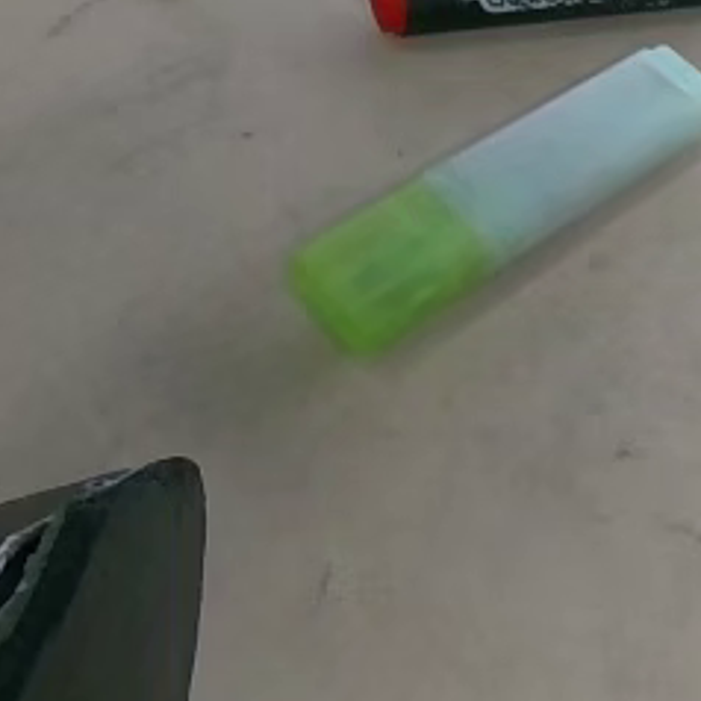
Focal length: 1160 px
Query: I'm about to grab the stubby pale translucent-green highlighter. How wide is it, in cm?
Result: 2.5 cm
